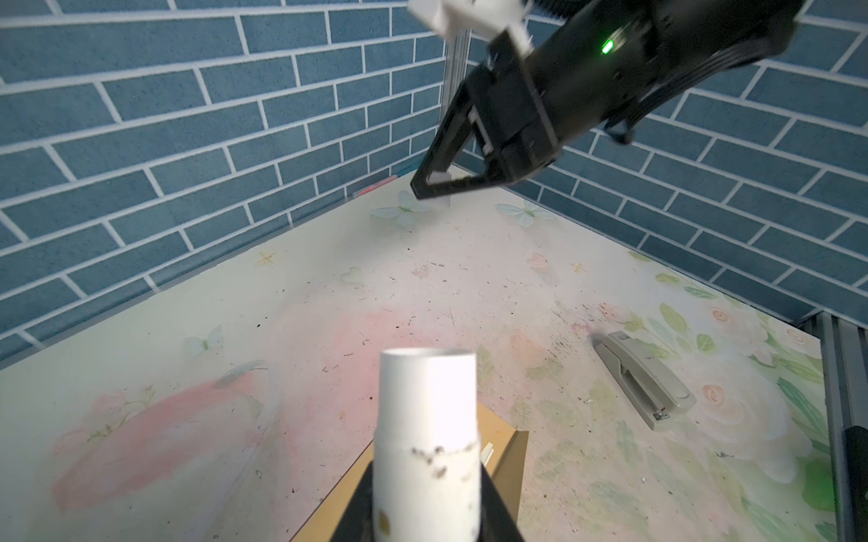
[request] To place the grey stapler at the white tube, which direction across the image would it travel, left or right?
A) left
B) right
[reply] A
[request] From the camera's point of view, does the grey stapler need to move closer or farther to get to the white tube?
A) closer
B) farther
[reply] A
